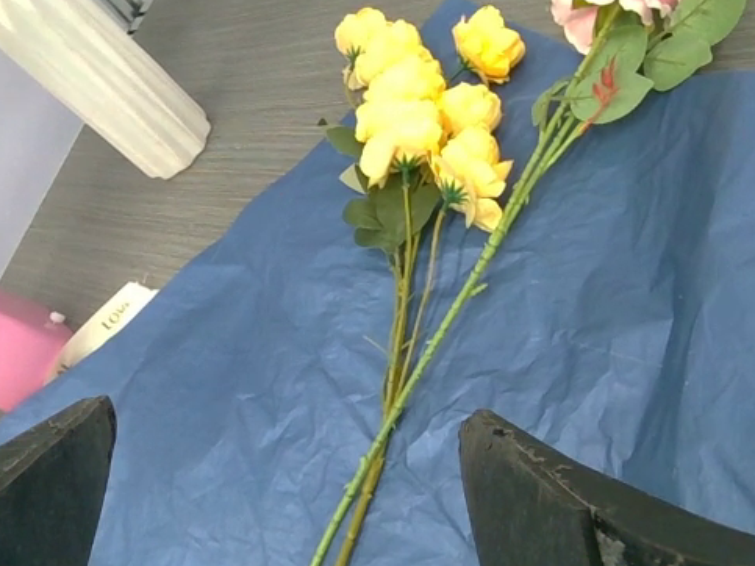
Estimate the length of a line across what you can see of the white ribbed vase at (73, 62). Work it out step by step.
True size ≈ 7.8 cm
Edges: (47, 89), (115, 22)
Apparent size = √((115 - 47)² + (89 - 22)²) = 95 px
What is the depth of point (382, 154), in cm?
42.9
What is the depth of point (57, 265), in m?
0.702
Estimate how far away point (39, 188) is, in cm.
85.7
